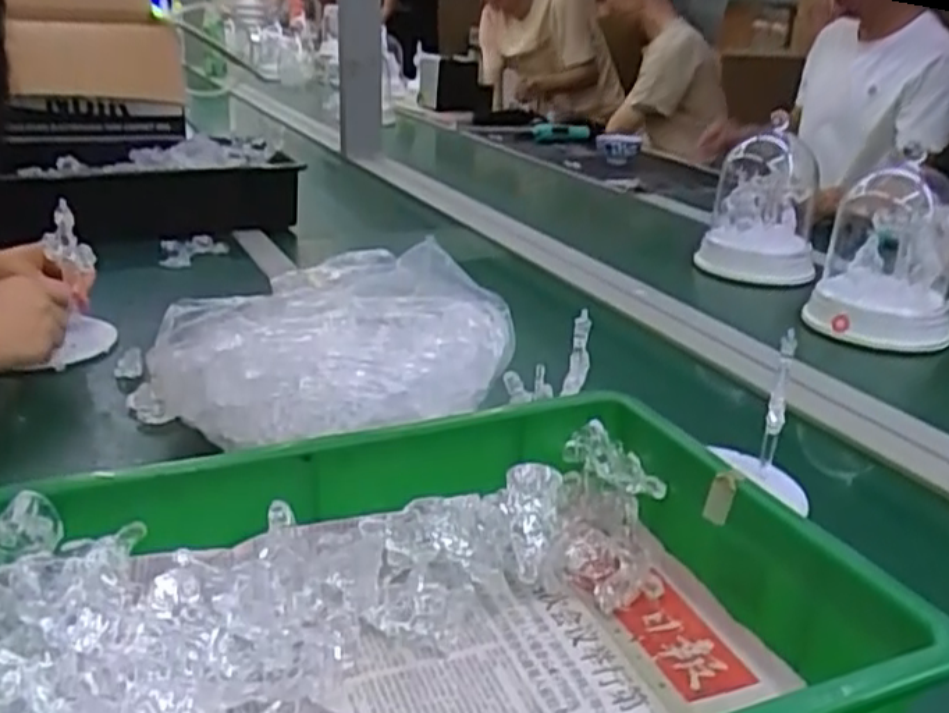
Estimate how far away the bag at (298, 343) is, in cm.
67.6
